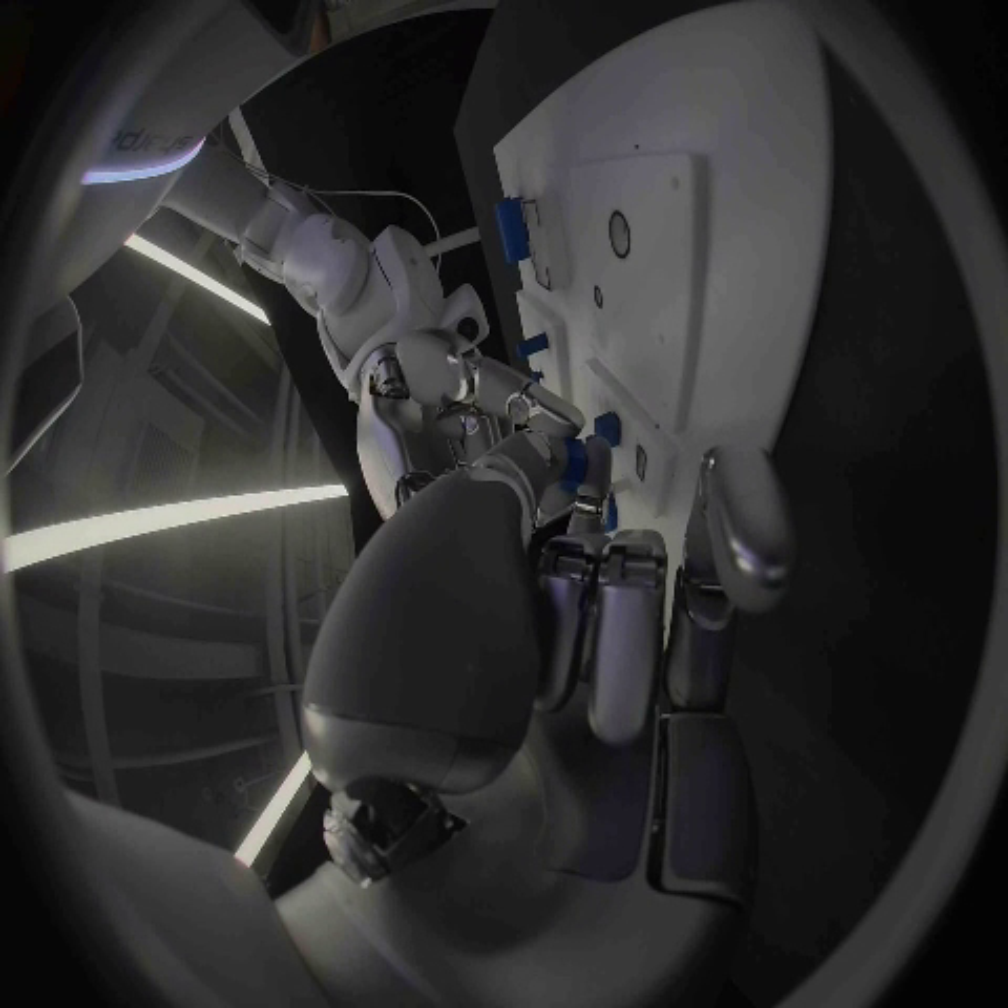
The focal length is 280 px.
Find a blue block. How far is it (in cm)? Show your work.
Location: (513, 229)
Edge pixels: (506, 198), (519, 262)
Apparent span = sqrt((519 - 506)^2 + (262 - 198)^2) = 65 px
Actual span ≈ 5.9 cm
Depth = focal length * actual span / apparent span = 280 * 5.9 / 65 = 25.4 cm
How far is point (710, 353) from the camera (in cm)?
10.2
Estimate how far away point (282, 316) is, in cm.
103.2
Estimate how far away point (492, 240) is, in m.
0.458
